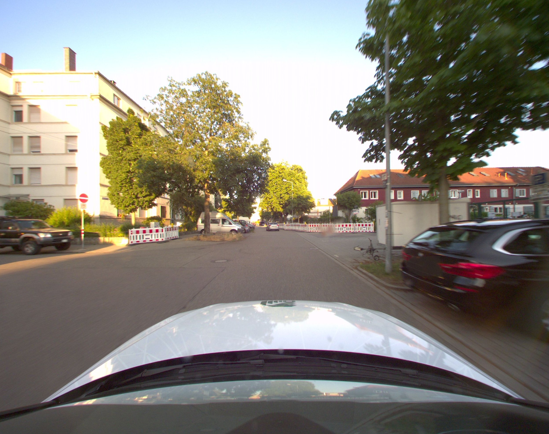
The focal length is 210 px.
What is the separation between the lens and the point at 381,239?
813cm

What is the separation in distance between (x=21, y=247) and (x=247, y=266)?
13045 millimetres

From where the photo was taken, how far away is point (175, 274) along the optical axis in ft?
20.7

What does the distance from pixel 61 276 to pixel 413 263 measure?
9.22 meters

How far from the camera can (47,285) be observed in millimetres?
5421

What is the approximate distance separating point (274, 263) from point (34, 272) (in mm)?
7933

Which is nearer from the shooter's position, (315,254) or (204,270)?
(204,270)

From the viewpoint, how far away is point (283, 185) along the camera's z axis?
4918cm

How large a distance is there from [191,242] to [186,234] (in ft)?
26.9

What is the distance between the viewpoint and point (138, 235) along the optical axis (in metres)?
14.8

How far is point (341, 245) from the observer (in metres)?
12.6

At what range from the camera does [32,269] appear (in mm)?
7512

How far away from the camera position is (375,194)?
3366cm

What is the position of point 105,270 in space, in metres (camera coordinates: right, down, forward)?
(-5.52, 1.73, 7.00)

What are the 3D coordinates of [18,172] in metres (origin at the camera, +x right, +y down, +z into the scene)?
(-24.94, -4.30, 20.96)

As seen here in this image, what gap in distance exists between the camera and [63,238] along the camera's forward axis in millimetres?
12097

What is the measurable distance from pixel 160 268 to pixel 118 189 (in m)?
15.0

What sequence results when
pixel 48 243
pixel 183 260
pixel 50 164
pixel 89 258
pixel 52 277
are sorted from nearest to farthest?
pixel 52 277 → pixel 183 260 → pixel 89 258 → pixel 48 243 → pixel 50 164

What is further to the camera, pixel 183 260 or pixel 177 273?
pixel 183 260

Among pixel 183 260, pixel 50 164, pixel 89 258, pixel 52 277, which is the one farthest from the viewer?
pixel 50 164

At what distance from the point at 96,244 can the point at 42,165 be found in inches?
539

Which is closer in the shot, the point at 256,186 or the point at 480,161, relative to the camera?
the point at 480,161

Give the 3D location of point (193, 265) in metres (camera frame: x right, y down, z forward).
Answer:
(-2.87, 1.70, 7.62)
